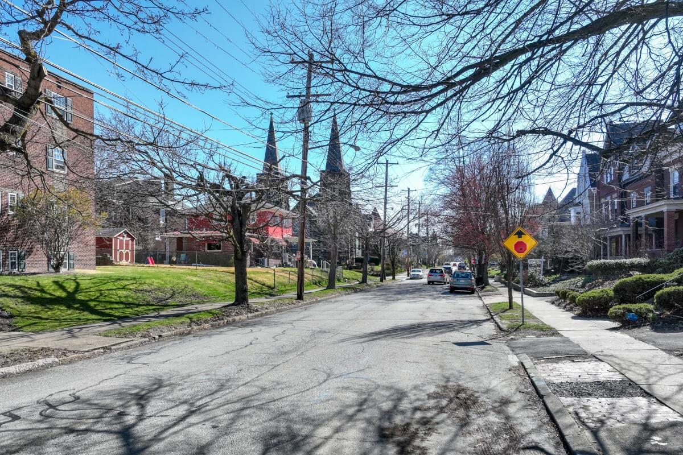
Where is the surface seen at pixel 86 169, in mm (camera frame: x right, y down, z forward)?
(-9164, -2079, 18062)

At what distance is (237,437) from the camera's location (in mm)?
5062

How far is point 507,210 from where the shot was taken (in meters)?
19.0

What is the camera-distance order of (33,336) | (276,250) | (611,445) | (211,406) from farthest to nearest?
(276,250), (33,336), (211,406), (611,445)

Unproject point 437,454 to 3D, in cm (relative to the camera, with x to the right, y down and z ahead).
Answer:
(92, 218, 482)

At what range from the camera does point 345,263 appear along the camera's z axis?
75.3 metres

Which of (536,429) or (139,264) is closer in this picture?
(536,429)

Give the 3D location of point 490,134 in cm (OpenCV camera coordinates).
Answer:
(198, -124, 668)

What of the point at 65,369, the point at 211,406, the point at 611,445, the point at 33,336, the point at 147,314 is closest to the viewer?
the point at 611,445

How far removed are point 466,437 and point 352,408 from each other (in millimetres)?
1442

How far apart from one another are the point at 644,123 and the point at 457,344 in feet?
21.9

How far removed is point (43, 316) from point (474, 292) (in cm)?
2585

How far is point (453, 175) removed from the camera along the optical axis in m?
28.4

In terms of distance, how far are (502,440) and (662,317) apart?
9327 millimetres

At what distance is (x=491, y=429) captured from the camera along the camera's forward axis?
557 centimetres

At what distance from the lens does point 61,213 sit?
20.7 m

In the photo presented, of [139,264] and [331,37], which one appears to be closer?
[331,37]

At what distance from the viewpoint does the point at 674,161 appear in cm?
733

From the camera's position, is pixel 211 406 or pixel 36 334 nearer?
pixel 211 406

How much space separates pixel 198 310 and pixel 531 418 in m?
14.4

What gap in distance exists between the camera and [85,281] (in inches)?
804

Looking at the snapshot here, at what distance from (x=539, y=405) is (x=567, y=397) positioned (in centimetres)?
45

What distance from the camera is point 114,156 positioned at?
15.0 meters
